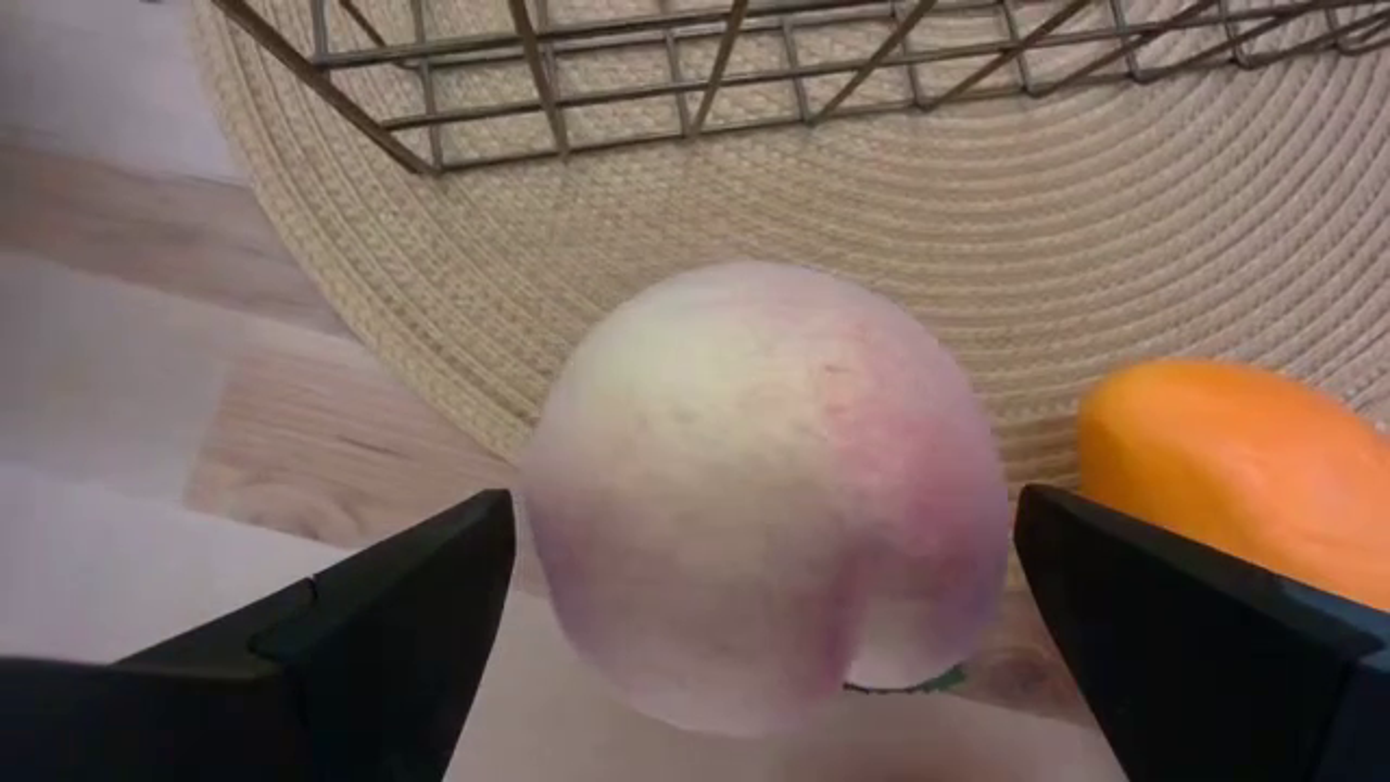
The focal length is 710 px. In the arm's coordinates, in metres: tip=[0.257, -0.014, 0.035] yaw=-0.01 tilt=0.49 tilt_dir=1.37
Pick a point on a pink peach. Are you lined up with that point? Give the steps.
Pink peach: pixel (763, 500)
Going straight down, the gripper lands at: (766, 521)
Error right in the image ≈ -0.003 m
Error up in the image ≈ 0.003 m
Image right, in the arm's axes = (cos(yaw), sin(yaw)) = (cos(-0.01), sin(-0.01)) = (1.000, -0.010)
Image up, in the arm's axes = (-sin(yaw), cos(yaw)) = (0.010, 1.000)
Move = error right × image right + error up × image up = -0.003 × (1.000, -0.010) + 0.003 × (0.010, 1.000) = (-0.003, 0.003) m
New position = tip + move = (0.257, -0.014) + (-0.003, 0.003) = (0.254, -0.011) m
Distance to move = √((-0.003)² + 0.003²) = 0.004 m
Lined up (within 0.02 m)? 0.004 < 0.02, so yes
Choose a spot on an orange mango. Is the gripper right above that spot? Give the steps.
Orange mango: pixel (1236, 478)
Going straight down, the gripper lands at: (766, 521)
Error right in the image ≈ 0.078 m
Error up in the image ≈ 0.006 m
Image right, in the arm's axes = (cos(yaw), sin(yaw)) = (cos(-0.01), sin(-0.01)) = (1.000, -0.010)
Image up, in the arm's axes = (-sin(yaw), cos(yaw)) = (0.010, 1.000)
Move = error right × image right + error up × image up = 0.078 × (1.000, -0.010) + 0.006 × (0.010, 1.000) = (0.078, 0.005) m
New position = tip + move = (0.257, -0.014) + (0.078, 0.005) = (0.335, -0.009) m
Distance to move = √(0.078² + 0.005²) = 0.078 m
Lined up (within 0.02 m)? 0.078 ≥ 0.02, so no
